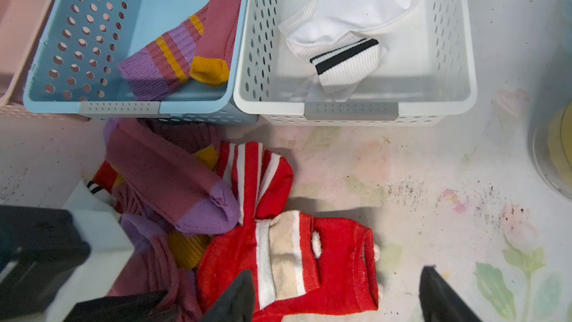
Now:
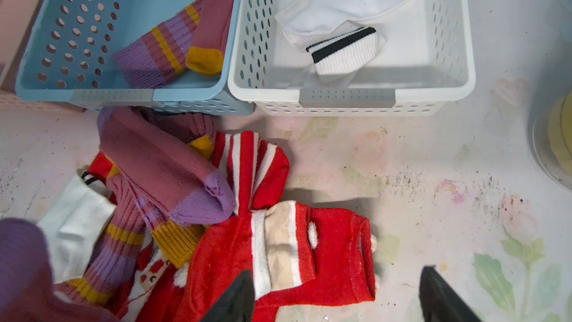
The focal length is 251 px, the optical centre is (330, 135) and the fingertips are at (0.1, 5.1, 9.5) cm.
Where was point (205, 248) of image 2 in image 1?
[211, 258]
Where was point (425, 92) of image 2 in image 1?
[427, 105]
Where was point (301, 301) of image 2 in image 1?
[305, 310]
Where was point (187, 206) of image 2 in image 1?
[193, 217]
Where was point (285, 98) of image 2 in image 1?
[290, 111]
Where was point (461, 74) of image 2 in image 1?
[463, 87]
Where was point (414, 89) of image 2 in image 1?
[417, 102]
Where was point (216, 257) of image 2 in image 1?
[221, 266]
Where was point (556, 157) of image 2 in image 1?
[556, 168]
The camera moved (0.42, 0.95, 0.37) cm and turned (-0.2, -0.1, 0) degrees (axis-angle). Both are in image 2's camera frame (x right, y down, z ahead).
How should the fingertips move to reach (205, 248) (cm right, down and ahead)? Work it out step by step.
In image 1: (211, 258)
Lens distortion: small
Without the rotation = (211, 258) rotated by (0.2, 0.1, 0) degrees = (212, 257)
Disparity in y = 257 - 248 = 9 px, too small to triangulate
Depth by eye ≈ 23.9 cm
Right of the camera ≈ -11.9 cm
Down from the camera ≈ 10.0 cm
Offset = (right, down, depth) - fingertips = (-11.9, 10.0, 23.9) - (0.1, 5.1, 9.5) = (-12.0, 4.9, 14.4) cm
Between the fingers? no
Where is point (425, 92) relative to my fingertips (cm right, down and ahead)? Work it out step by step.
In image 1: (427, 105)
Lens distortion: small
Without the rotation = (427, 105) rotated by (0.2, 0.1, 0) degrees = (428, 104)
Disparity in y = 104 - 92 = 12 px
Pixels from centre = 104 - 135 = -31 px
Depth = (focal length * move down - pixels from centre * move ahead) / disparity = (251 * 0.95 - (-31) * 0.37) / 12 = (238.45 - (-11.47)) / 12 = 249.92 / 12 = 20.8 cm
Right of the camera ≈ 7.9 cm
Down from the camera ≈ -3.3 cm
Offset = (right, down, depth) - fingertips = (7.9, -3.3, 20.8) - (0.1, 5.1, 9.5) = (7.8, -8.4, 11.3) cm
Between the fingers? no
